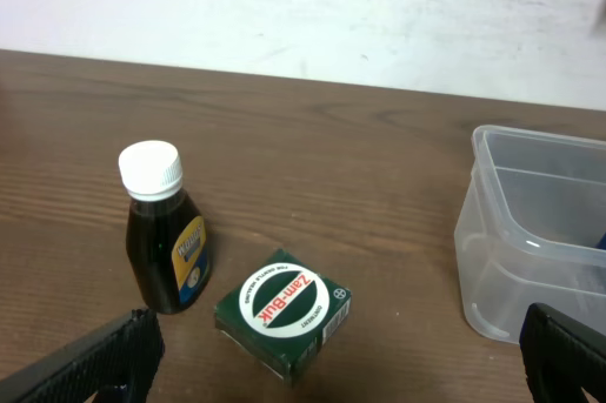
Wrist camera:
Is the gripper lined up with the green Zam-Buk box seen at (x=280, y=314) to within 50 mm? No.
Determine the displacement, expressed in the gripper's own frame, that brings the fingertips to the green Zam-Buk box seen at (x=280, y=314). Left: 31 mm, then down: 95 mm, then forward: 104 mm.
